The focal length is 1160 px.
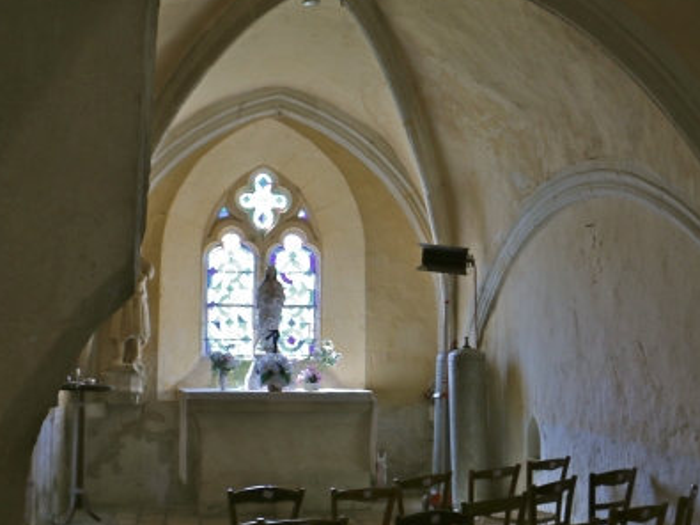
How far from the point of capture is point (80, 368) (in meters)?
11.8

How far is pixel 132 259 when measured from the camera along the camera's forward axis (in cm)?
342

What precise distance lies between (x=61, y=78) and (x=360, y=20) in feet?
20.8

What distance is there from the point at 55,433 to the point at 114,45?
303 inches

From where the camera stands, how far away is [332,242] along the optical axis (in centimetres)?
1351

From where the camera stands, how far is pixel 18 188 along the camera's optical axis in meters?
3.39

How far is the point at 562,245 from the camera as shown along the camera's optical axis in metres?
9.07

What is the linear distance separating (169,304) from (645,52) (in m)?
7.71

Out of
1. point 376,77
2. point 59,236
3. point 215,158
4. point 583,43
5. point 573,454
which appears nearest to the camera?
point 59,236

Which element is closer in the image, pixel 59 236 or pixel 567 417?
pixel 59 236

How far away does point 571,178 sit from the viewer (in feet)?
28.6

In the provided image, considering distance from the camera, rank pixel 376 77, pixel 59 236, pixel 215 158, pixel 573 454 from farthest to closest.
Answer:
pixel 215 158
pixel 376 77
pixel 573 454
pixel 59 236

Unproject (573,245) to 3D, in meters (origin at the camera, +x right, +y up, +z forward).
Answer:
(1.73, 0.13, 8.85)

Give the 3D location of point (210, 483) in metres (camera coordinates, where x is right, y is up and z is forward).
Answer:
(-1.38, -2.19, 11.74)

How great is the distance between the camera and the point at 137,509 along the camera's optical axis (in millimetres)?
12206

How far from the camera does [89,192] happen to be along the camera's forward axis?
3.40 m

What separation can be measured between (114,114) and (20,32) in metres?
0.37

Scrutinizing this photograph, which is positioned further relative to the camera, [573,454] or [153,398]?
[153,398]

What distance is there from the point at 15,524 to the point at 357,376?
9659 mm

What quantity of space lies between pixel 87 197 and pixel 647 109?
4656mm

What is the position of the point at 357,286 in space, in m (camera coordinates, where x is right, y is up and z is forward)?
(0.09, -0.27, 13.34)

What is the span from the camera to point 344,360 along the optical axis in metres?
13.3

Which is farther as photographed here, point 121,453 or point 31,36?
point 121,453
